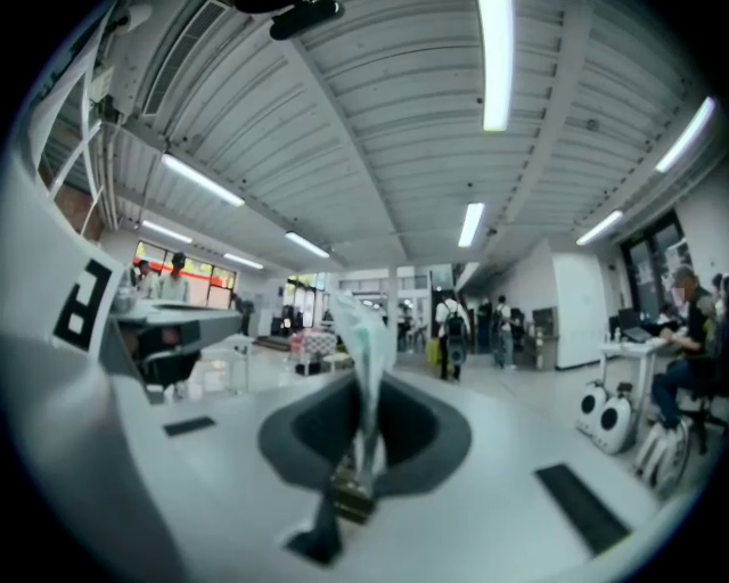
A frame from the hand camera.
Tell me the distance from the camera to pixel (x=401, y=223). -> Its depth is about 3.10 m.
Estimate depth: pixel (x=410, y=175). -> Roughly 1.97 m from the viewpoint.
What's the z-distance of pixel (x=376, y=173) from the camera? -> Somewhere near 1.97 m.
Estimate the camera's range to pixel (x=236, y=224). -> The camera is 2.99 m from pixel (x=236, y=224).
In three-dimensional space, how far apart are pixel (x=502, y=162) and pixel (x=376, y=173)? -> My estimate is 1.60 m.
